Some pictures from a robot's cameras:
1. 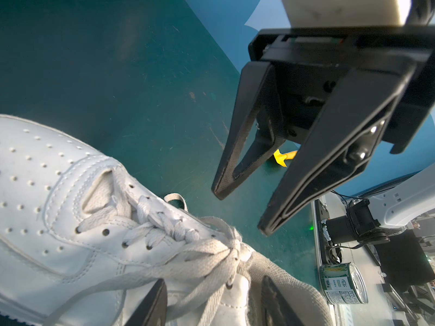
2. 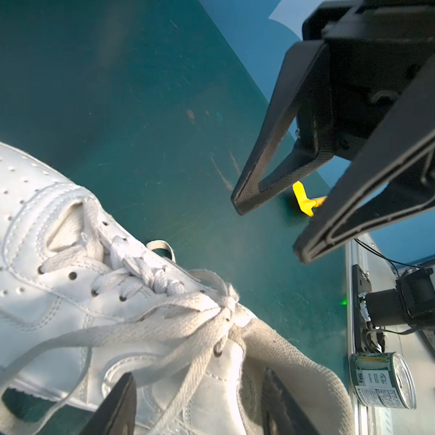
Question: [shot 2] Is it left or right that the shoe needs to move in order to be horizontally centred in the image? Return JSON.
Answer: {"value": "right"}

